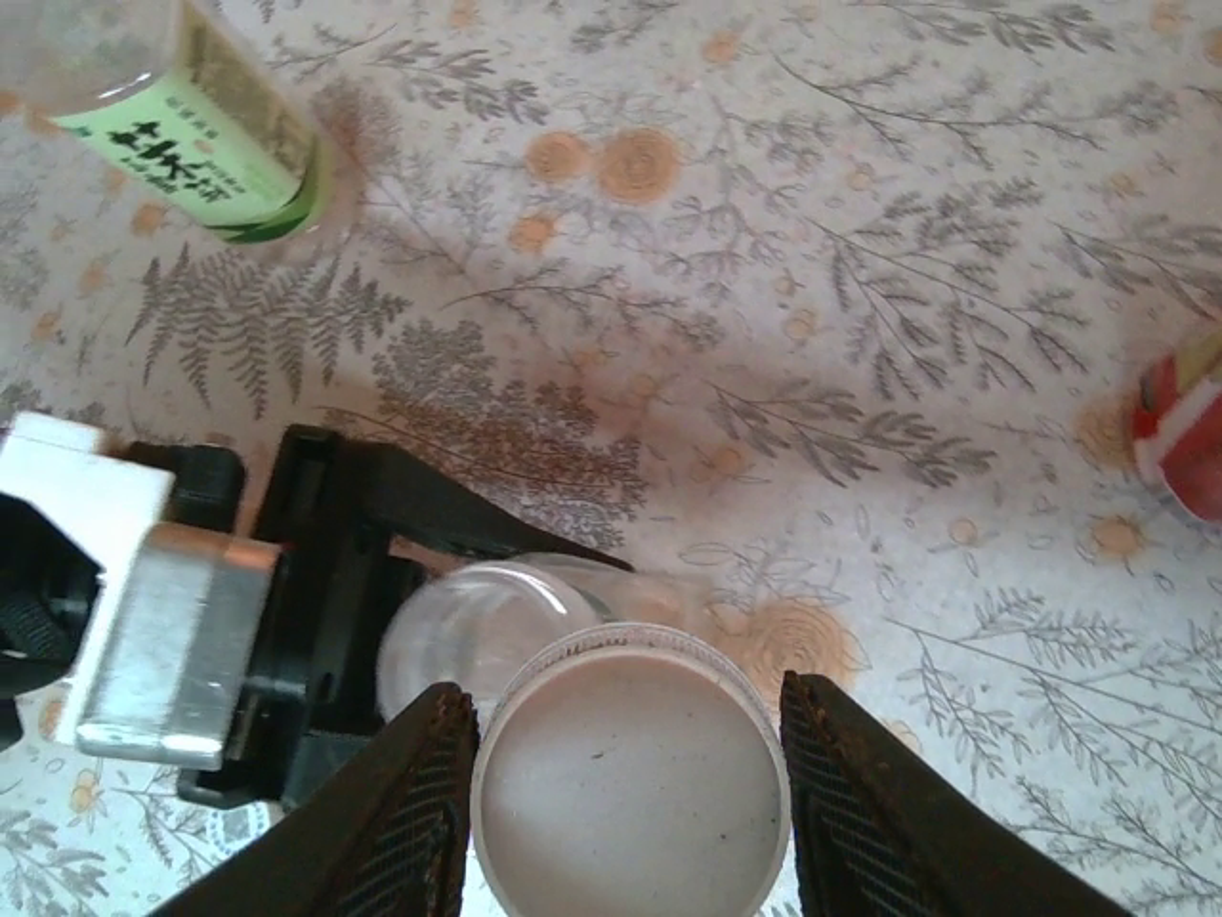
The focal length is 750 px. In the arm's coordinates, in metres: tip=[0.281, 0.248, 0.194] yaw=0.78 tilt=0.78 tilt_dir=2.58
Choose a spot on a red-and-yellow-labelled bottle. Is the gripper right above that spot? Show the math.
Red-and-yellow-labelled bottle: pixel (1184, 430)
Going straight down, the gripper lands at: (629, 714)
Error right in the picture ≈ 0.142 m
Error up in the picture ≈ 0.074 m
Picture right, in the arm's axes = (cos(yaw), sin(yaw)) = (cos(0.78), sin(0.78)) = (0.711, 0.703)
Picture up, in the arm's axes = (-sin(yaw), cos(yaw)) = (-0.703, 0.711)
Move = error right × picture right + error up × picture up = 0.142 × (0.711, 0.703) + 0.074 × (-0.703, 0.711) = (0.049, 0.152) m
Target = tip + move = (0.281, 0.248) + (0.049, 0.152) = (0.330, 0.400) m
Length of the move = √(0.049² + 0.152²) = 0.160 m
Lined up (within 0.02 m)? 0.160 ≥ 0.02, so no
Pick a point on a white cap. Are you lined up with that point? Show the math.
White cap: pixel (631, 803)
Going straight down, the gripper lands at: (629, 714)
Error right in the picture ≈ 0.001 m
Error up in the picture ≈ -0.011 m
Picture right, in the arm's axes = (cos(yaw), sin(yaw)) = (cos(0.78), sin(0.78)) = (0.711, 0.703)
Picture up, in the arm's axes = (-sin(yaw), cos(yaw)) = (-0.703, 0.711)
Move = error right × picture right + error up × picture up = 0.001 × (0.711, 0.703) + (-0.011) × (-0.703, 0.711) = (0.008, -0.007) m
Target = tip + move = (0.281, 0.248) + (0.008, -0.007) = (0.289, 0.241) m
Length of the move = √(0.008² + (-0.007)²) = 0.011 m
Lined up (within 0.02 m)? 0.011 < 0.02, so yes
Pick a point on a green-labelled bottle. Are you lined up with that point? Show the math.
Green-labelled bottle: pixel (191, 115)
Going straight down, the gripper lands at: (629, 714)
Error right in the picture ≈ -0.171 m
Error up in the picture ≈ 0.198 m
Picture right, in the arm's axes = (cos(yaw), sin(yaw)) = (cos(0.78), sin(0.78)) = (0.711, 0.703)
Picture up, in the arm's axes = (-sin(yaw), cos(yaw)) = (-0.703, 0.711)
Move = error right × picture right + error up × picture up = -0.171 × (0.711, 0.703) + 0.198 × (-0.703, 0.711) = (-0.261, 0.021) m
Target = tip + move = (0.281, 0.248) + (-0.261, 0.021) = (0.020, 0.269) m
Length of the move = √((-0.261)² + 0.021²) = 0.262 m
Lined up (within 0.02 m)? 0.262 ≥ 0.02, so no
